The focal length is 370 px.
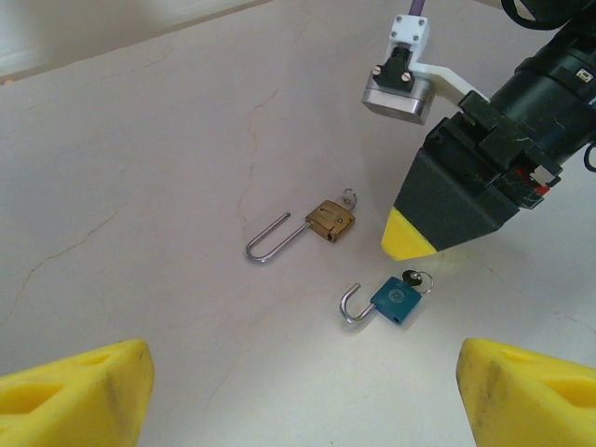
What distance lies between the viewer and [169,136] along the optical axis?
36.3 cm

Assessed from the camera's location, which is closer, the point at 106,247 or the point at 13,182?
the point at 106,247

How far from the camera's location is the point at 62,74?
1.445ft

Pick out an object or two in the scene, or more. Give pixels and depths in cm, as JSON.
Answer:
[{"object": "key", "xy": [416, 278], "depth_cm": 25.7}]

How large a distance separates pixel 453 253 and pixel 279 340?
0.474ft

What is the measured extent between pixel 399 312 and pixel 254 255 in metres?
0.11

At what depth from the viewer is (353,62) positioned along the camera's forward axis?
1.501ft

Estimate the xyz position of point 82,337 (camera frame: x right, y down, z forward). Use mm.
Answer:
(-138, 73, 232)

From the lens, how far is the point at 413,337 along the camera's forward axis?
0.23 meters

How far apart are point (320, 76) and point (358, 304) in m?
0.30

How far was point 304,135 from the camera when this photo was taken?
0.36m

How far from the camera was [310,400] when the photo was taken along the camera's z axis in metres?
0.21

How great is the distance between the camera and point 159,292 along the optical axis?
0.25 meters

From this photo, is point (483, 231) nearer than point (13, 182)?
Yes

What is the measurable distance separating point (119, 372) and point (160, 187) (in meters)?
0.26

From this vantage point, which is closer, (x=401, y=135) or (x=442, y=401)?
(x=442, y=401)

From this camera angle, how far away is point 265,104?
398 mm

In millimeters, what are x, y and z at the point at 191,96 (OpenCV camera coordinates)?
(-120, -142, 410)
